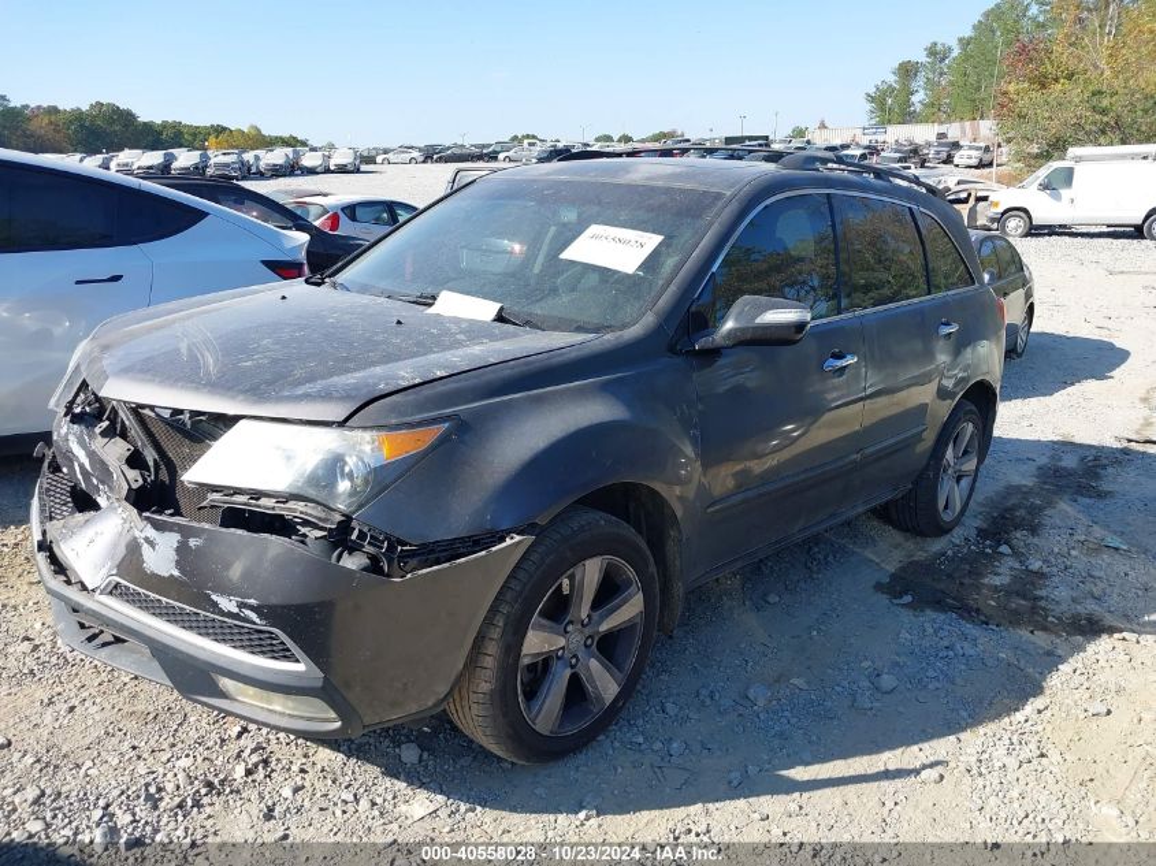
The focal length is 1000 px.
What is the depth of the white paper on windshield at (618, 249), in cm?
367.0
